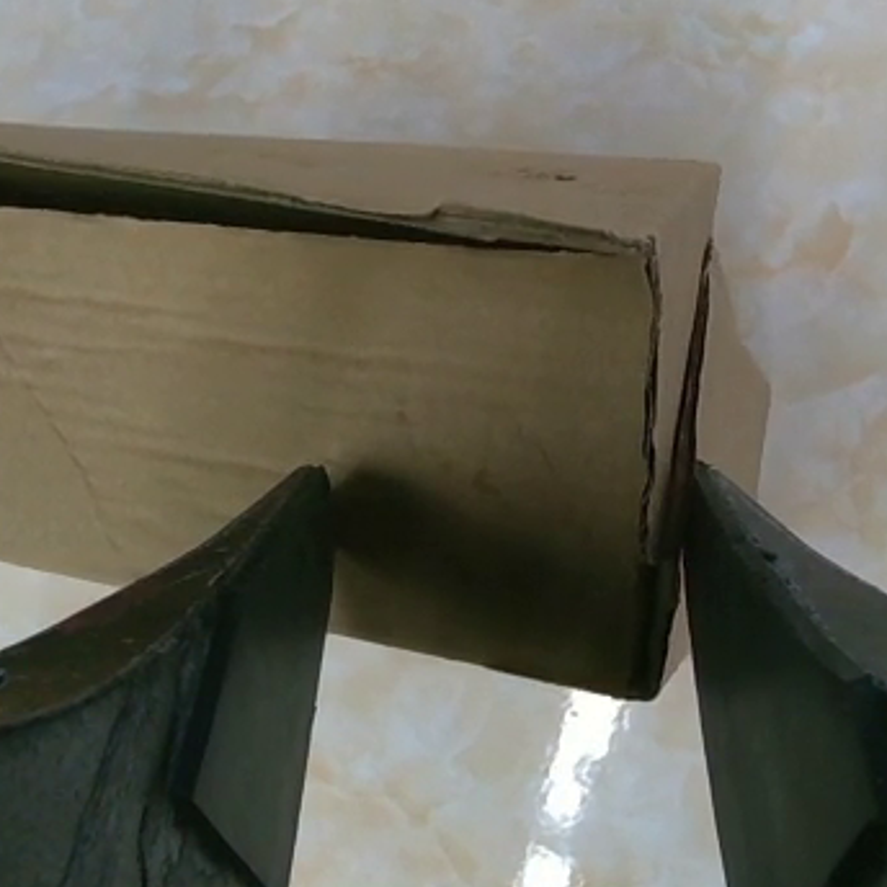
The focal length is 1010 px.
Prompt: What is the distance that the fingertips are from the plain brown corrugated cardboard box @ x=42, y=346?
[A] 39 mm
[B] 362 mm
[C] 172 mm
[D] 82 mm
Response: [D]

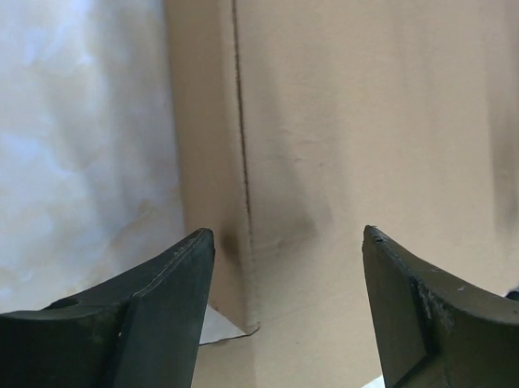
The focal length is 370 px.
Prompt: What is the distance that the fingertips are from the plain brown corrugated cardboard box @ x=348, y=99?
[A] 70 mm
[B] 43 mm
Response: [A]

